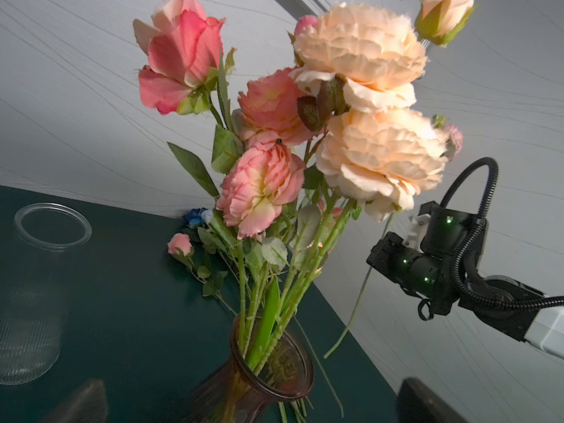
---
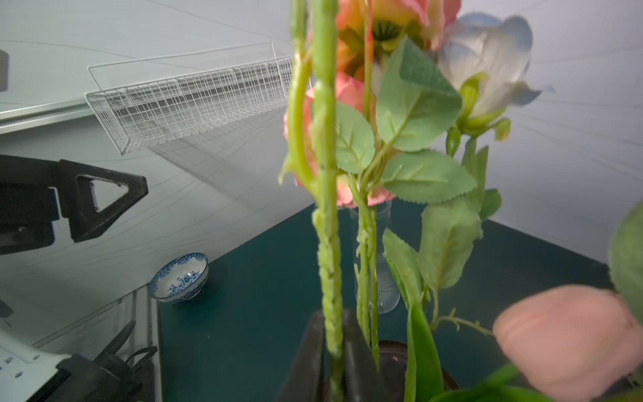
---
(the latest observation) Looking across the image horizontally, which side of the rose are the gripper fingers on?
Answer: left
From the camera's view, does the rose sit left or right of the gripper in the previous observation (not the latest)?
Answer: right
